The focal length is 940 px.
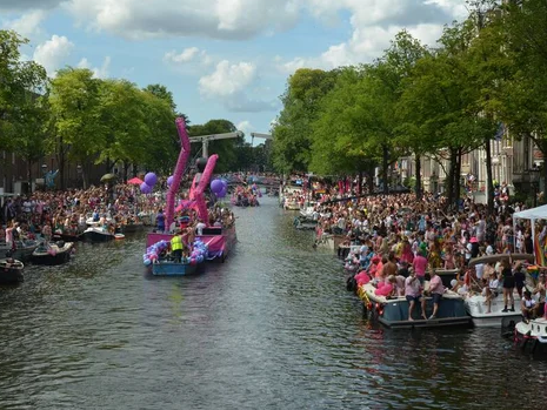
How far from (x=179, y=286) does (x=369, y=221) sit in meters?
23.1

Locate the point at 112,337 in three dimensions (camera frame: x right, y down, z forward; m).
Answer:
(-4.53, 3.74, 26.38)

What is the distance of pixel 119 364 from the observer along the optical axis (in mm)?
22989

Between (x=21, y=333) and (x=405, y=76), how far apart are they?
41.3m

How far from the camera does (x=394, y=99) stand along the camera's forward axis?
68.1 m

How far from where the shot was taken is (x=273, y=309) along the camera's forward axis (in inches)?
1251

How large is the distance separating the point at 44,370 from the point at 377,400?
8.12 meters

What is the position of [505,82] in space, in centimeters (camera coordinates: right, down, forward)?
(1129, -596, 4546)

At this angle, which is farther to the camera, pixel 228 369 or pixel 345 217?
pixel 345 217

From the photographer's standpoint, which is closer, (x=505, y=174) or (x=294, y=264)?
(x=294, y=264)

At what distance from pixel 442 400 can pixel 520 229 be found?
18.8 m

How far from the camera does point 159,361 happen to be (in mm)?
23295

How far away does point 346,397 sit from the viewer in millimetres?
19907

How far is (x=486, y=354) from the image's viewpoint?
23627 mm

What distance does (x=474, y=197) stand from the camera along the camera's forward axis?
2791 inches

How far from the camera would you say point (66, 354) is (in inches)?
955

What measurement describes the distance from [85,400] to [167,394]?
5.69ft

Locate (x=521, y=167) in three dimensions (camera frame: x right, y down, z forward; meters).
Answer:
(17.81, -2.70, 66.98)

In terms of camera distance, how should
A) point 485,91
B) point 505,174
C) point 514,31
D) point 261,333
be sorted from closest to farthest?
point 261,333, point 514,31, point 485,91, point 505,174

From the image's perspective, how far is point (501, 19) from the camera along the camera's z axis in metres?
39.3

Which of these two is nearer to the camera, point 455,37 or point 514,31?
point 514,31

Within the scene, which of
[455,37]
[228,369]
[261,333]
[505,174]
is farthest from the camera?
[505,174]

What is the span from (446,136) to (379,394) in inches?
1306
